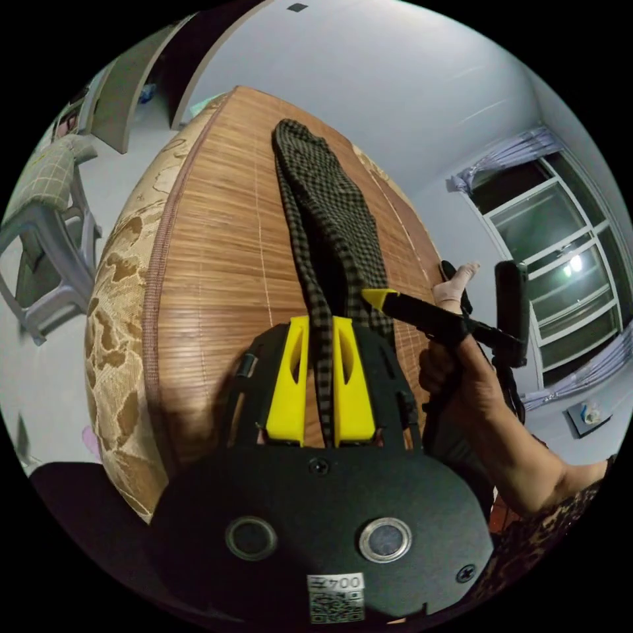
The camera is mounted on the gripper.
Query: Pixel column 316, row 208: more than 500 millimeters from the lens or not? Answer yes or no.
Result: No
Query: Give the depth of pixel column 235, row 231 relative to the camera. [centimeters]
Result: It's roughly 19.0 centimeters from the lens.
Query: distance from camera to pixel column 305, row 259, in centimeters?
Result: The camera is 24.3 centimeters from pixel column 305, row 259.
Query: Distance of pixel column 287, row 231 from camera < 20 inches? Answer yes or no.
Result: Yes
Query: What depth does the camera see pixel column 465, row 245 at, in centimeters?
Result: Somewhere near 160.9 centimeters.
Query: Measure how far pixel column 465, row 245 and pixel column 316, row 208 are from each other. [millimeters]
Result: Just about 2239 millimeters.
